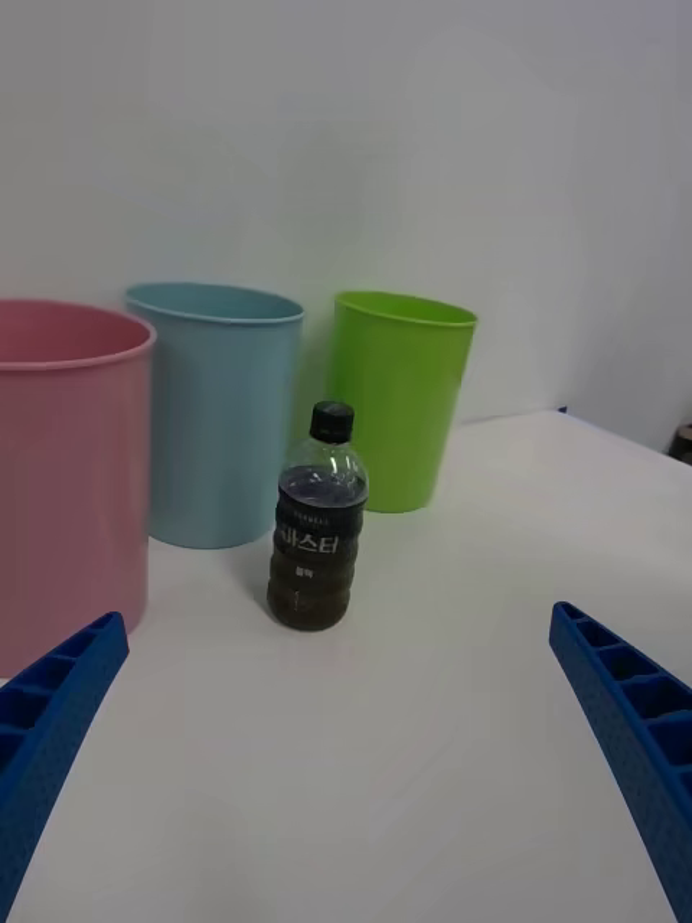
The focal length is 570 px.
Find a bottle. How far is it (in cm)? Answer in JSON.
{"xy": [317, 522], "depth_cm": 41.2}
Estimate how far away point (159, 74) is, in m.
0.49
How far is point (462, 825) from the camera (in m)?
0.32
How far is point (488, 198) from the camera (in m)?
0.76
